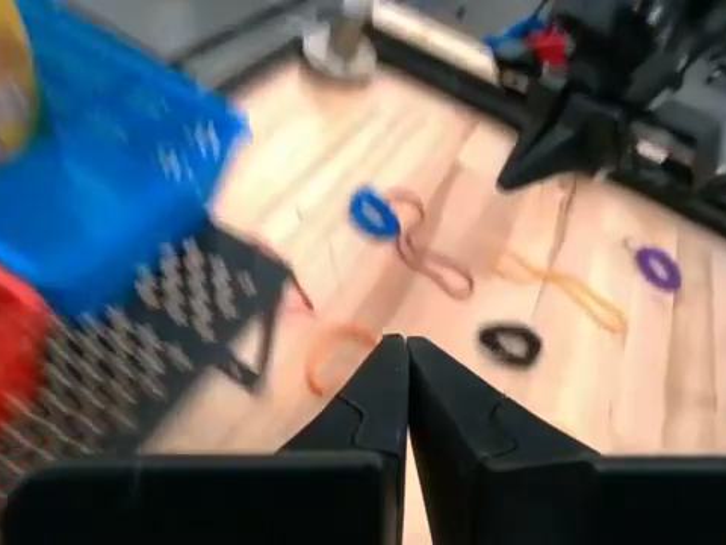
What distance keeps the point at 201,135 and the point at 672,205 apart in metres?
0.60

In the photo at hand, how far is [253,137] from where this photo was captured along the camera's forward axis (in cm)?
51.4

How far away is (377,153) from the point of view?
1.796 feet

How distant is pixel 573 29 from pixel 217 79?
375mm

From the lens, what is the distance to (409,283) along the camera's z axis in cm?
44.3

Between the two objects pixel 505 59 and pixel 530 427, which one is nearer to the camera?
pixel 530 427

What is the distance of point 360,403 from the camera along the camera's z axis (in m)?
0.07

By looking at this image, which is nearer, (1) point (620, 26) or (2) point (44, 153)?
(2) point (44, 153)

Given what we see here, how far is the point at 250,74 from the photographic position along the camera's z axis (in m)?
0.57

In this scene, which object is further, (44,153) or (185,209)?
(44,153)

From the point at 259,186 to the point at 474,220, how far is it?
0.22m

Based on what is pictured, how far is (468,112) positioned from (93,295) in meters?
0.56

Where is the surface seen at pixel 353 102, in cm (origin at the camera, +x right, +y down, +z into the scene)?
(-1.2, -20.7, 59.7)

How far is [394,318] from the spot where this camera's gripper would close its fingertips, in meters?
0.31

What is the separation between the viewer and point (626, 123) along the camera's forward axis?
32.3 cm

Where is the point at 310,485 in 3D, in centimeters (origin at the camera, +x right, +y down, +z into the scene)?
(-0.4, 1.5, 3.5)

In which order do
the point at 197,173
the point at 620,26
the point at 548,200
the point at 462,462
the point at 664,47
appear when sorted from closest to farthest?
the point at 462,462 → the point at 197,173 → the point at 620,26 → the point at 664,47 → the point at 548,200

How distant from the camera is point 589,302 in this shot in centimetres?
48.3

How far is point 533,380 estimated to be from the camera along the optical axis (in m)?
0.41

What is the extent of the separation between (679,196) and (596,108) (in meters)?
0.38

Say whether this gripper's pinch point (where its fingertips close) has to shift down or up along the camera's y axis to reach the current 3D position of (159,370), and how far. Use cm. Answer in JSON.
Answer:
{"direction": "down", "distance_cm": 2.0}

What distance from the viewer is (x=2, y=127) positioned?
9.06 inches

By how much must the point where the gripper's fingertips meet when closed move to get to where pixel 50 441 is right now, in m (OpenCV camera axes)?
(-0.124, 0.041, 0.066)

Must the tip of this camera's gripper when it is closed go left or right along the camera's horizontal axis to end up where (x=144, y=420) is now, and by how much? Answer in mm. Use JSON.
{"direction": "left", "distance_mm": 95}

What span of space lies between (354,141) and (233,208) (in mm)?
174

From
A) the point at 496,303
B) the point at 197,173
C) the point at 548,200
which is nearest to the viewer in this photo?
the point at 197,173

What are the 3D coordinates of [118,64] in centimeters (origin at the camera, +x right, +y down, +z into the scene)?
(-11.6, -9.8, 23.1)
